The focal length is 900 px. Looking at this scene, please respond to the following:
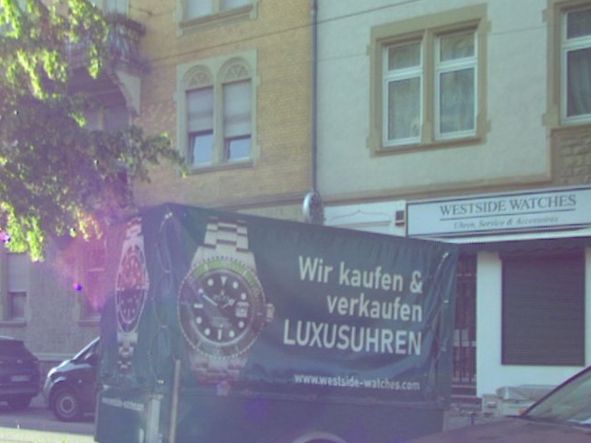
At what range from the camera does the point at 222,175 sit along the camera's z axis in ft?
67.4

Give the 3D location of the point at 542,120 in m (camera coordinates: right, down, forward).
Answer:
(4.35, -1.71, 17.57)

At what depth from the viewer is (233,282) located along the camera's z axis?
21.2 ft

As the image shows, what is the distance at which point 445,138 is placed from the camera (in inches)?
732

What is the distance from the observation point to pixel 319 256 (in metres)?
6.85

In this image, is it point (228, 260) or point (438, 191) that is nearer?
point (228, 260)

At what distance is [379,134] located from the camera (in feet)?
62.5

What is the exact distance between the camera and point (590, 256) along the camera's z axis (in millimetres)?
16870

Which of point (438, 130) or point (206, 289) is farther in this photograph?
point (438, 130)

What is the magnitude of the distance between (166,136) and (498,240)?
32.3ft

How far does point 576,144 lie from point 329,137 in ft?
15.8

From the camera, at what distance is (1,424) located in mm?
16237

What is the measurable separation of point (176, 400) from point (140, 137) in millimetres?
3502

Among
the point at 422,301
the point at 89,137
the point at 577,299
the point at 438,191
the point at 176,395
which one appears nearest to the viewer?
the point at 176,395

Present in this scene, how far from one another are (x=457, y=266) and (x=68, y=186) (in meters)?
4.35

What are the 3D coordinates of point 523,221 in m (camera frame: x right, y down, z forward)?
(4.07, 0.06, 17.43)

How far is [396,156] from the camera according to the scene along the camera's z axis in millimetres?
18736

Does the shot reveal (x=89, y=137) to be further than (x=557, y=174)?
No

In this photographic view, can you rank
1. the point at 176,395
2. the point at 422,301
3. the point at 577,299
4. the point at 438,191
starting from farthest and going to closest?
the point at 438,191, the point at 577,299, the point at 422,301, the point at 176,395

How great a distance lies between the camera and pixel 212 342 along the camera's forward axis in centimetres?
632

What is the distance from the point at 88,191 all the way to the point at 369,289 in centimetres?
354

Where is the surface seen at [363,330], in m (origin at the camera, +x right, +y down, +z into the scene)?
(0.50, 0.82, 6.98)

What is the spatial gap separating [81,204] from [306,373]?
12.4 feet
